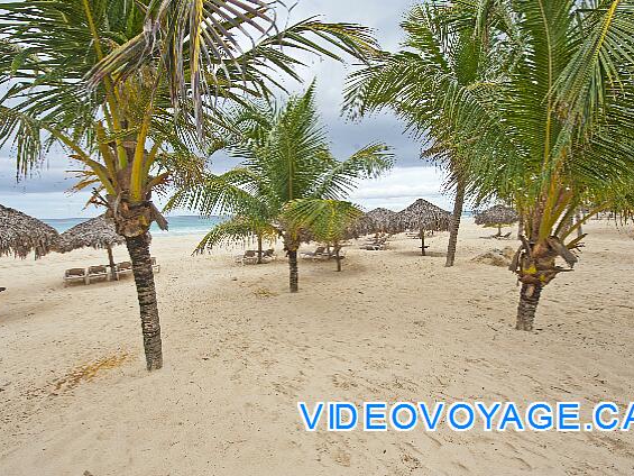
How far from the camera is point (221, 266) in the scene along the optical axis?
11.6m

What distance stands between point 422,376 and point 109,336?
4173 millimetres

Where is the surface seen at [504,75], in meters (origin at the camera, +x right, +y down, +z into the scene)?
(2.01, -1.74, 3.91)

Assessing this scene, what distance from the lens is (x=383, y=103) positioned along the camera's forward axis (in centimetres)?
524

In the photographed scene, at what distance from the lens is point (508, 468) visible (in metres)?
2.22

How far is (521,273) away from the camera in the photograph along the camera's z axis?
4191mm

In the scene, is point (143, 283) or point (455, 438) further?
point (143, 283)

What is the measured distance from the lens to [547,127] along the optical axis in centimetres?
338

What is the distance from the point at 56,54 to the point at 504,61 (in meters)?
4.45

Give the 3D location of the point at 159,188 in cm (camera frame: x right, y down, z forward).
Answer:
(-161, -51, 370)

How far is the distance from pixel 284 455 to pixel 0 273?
1428 cm

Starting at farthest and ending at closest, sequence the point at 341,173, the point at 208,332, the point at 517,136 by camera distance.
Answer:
the point at 341,173, the point at 208,332, the point at 517,136

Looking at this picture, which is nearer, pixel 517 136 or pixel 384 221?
pixel 517 136

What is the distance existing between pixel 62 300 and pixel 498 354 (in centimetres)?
862

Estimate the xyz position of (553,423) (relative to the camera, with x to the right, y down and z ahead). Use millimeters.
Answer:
(1748, 1372, 2694)

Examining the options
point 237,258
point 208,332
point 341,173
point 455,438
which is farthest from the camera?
point 237,258

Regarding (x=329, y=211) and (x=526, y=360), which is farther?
(x=329, y=211)

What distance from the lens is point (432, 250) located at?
12971mm

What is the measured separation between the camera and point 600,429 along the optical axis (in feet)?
8.58

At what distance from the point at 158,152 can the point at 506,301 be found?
525 centimetres

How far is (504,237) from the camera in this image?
17.2 meters

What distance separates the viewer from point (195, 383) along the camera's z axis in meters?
3.30

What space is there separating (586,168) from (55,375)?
5682 millimetres
